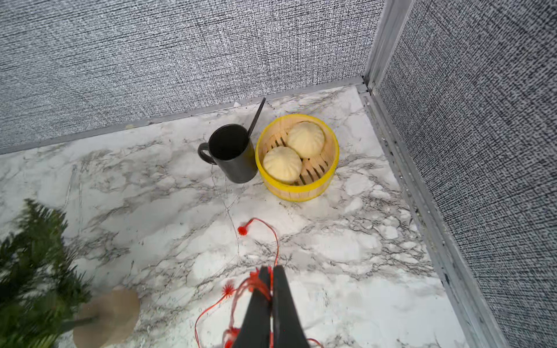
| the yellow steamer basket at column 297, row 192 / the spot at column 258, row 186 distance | 106 millimeters |
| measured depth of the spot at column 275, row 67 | 460 millimeters |
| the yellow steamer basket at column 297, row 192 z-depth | 355 millimeters |
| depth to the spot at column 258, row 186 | 430 millimeters |
